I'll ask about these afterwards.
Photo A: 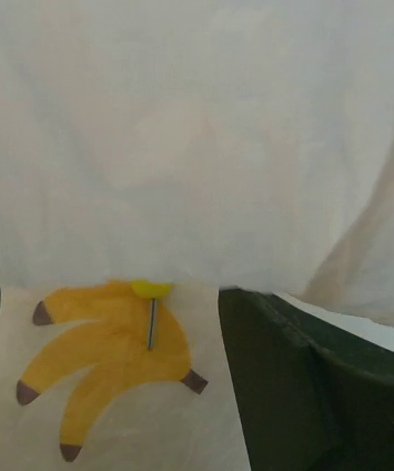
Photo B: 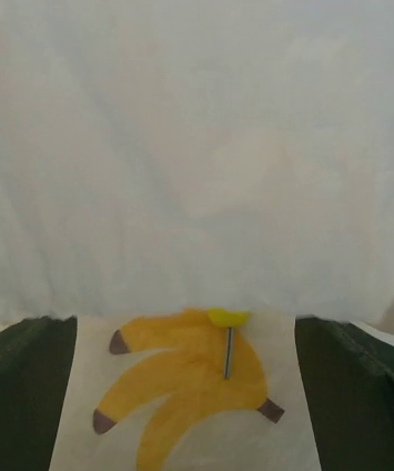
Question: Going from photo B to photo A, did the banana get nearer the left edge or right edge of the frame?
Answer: left edge

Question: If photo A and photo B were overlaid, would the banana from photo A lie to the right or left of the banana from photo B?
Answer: left

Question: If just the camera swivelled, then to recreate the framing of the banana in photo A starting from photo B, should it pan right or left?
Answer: right

